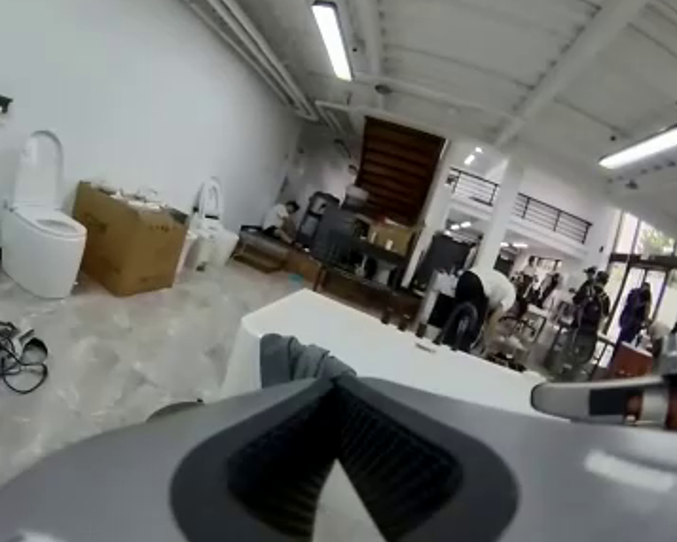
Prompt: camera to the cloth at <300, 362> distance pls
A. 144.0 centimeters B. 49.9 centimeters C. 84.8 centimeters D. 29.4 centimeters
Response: C

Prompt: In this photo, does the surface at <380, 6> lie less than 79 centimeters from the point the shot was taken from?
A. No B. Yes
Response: A

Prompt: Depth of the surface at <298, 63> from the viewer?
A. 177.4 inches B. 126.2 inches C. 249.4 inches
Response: B

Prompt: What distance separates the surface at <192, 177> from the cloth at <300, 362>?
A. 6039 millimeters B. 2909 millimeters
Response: B

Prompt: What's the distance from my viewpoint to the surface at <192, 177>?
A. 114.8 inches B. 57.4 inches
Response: A

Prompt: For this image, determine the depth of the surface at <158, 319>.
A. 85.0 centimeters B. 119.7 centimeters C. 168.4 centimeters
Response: C

